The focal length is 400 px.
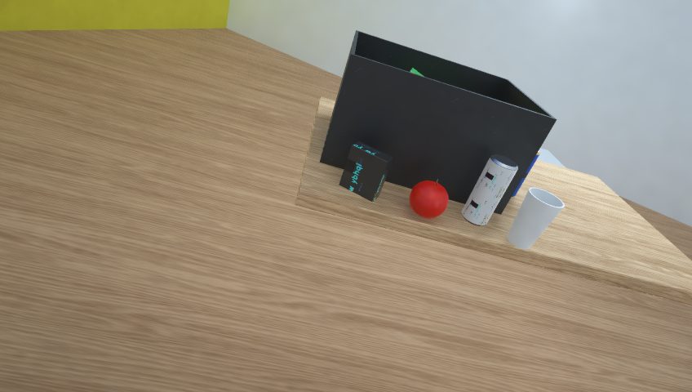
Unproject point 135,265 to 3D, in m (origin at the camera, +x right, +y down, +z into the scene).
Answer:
(-0.756, 0.248, 1.442)

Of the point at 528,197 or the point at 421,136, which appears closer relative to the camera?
the point at 528,197

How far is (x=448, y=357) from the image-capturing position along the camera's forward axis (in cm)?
150.0

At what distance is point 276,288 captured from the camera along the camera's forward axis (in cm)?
154.1

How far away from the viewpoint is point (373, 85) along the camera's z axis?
730 mm

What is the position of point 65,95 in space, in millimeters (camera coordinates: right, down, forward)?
(-1632, -582, 2333)

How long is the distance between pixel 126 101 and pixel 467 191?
239.3 centimetres

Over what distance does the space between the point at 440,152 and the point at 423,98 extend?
11.5cm

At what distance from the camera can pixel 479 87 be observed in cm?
101.0

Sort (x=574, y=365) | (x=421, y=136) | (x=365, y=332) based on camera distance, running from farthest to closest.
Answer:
(x=574, y=365), (x=365, y=332), (x=421, y=136)

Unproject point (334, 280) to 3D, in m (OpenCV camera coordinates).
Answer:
(-0.046, 0.353, 1.674)

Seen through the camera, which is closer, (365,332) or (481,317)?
(365,332)

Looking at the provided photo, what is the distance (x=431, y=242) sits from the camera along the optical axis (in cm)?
213.4

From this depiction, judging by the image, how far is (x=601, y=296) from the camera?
7.148ft

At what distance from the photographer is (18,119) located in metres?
1.99

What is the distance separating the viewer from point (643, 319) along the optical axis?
210.0cm

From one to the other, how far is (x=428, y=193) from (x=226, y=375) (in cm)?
88.1

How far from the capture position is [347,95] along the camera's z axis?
741 mm

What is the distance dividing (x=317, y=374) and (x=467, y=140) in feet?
2.98

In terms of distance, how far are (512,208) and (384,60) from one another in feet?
1.53

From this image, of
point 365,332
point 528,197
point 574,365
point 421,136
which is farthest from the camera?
point 574,365

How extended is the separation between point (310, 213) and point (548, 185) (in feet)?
3.95

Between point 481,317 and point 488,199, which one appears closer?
point 488,199
